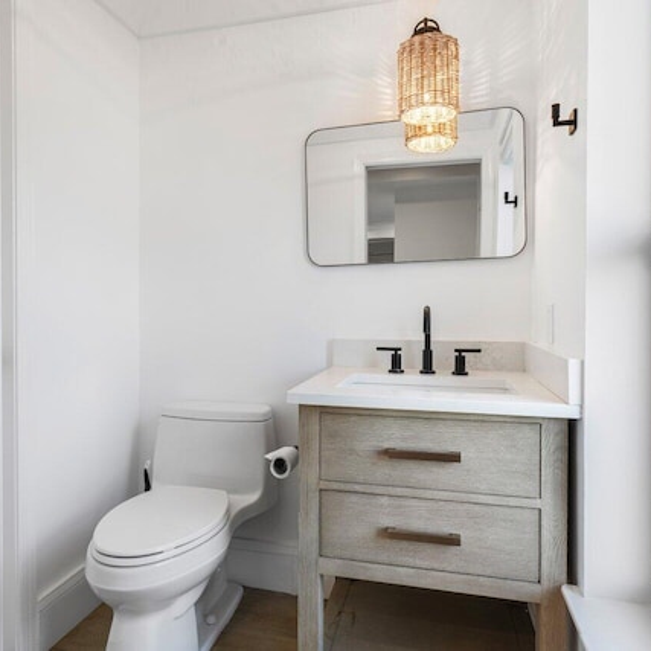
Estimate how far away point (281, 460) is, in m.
1.503
